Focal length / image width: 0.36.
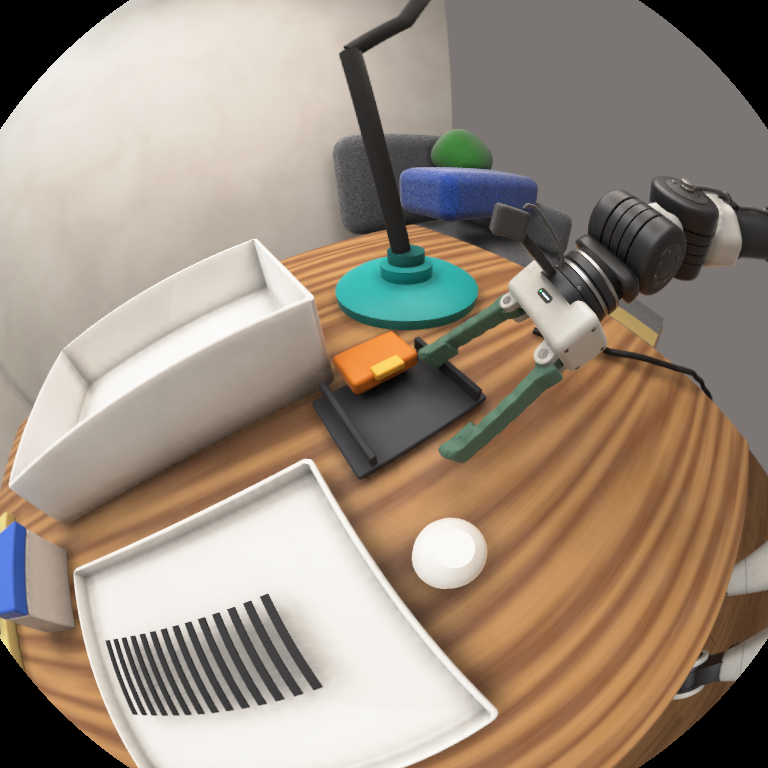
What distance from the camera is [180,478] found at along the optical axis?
0.891ft

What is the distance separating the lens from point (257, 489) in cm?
23.9

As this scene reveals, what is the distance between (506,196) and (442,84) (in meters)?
1.279

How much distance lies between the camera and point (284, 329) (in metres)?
0.275

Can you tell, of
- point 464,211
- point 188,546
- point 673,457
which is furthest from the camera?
point 464,211

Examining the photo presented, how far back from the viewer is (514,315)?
246mm

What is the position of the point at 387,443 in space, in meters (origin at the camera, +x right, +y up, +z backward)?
(0.004, -0.062, -0.286)

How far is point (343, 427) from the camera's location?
0.995 ft

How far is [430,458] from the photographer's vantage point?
0.284 m

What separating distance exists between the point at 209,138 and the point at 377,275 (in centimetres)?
136.3

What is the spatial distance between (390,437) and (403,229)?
1.148ft

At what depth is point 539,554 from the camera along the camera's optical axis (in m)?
0.199

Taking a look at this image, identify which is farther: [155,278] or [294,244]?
[294,244]

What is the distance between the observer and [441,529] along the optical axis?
0.173m

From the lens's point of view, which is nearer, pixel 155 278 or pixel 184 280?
pixel 184 280

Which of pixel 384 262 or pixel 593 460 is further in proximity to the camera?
pixel 384 262

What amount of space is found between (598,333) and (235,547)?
1.212ft

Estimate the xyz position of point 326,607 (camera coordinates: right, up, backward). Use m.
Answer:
(-0.049, -0.191, -0.180)

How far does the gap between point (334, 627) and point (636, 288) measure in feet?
1.203

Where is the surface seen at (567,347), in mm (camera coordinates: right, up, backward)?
(133, 27, -171)

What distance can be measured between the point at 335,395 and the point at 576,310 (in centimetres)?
27.2

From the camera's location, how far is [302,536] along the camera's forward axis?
22.6 cm

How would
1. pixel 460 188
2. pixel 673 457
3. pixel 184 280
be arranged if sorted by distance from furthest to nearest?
1. pixel 460 188
2. pixel 184 280
3. pixel 673 457
